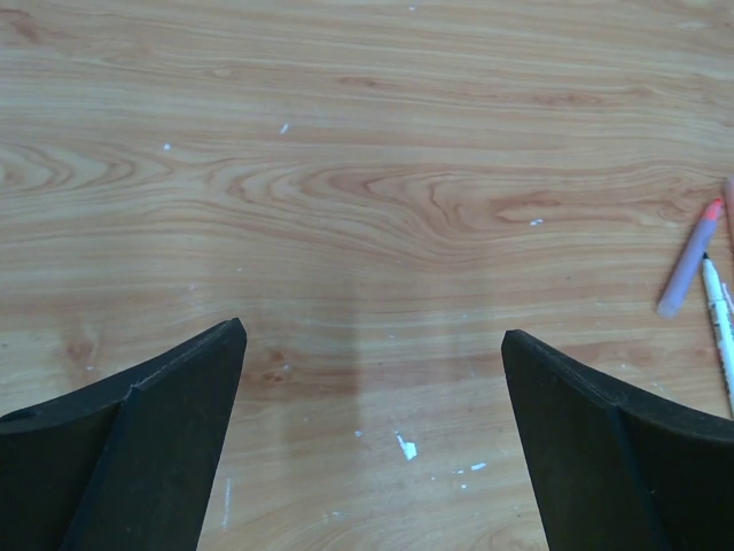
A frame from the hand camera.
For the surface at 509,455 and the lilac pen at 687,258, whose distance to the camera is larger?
The lilac pen at 687,258 sits farther back.

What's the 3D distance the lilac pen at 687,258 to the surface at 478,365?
Looks like 16.8 cm.

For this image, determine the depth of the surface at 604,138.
It's about 31.2 cm away.

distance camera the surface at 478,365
Maybe 25.7 cm.

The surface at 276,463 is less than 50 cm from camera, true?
yes

